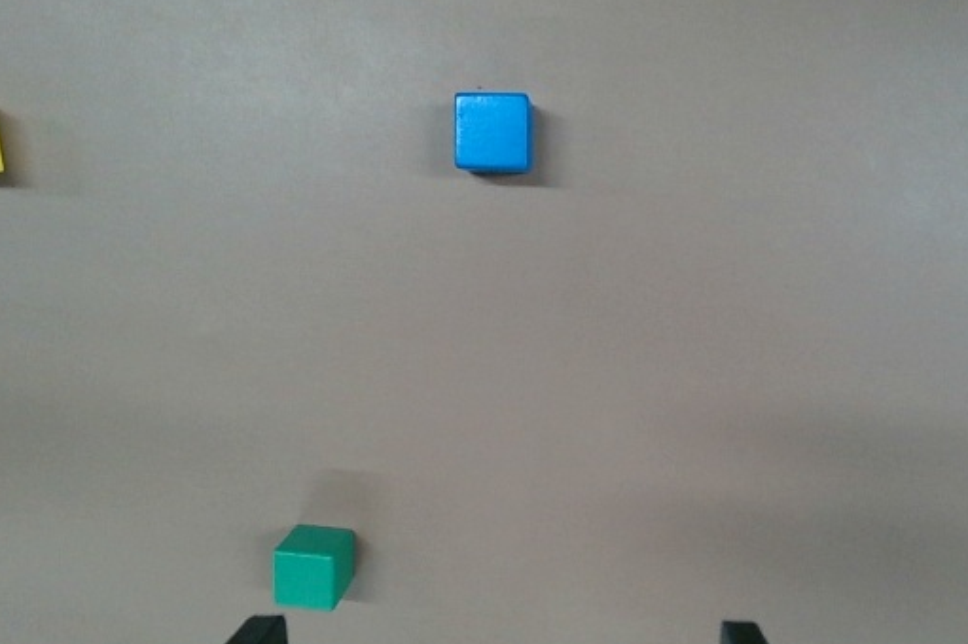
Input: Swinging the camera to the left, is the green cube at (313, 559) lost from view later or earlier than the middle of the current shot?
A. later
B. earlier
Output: A. later
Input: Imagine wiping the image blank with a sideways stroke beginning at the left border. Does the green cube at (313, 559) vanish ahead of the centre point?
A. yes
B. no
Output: A. yes
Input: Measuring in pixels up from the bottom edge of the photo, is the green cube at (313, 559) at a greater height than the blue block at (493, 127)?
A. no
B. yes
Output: A. no
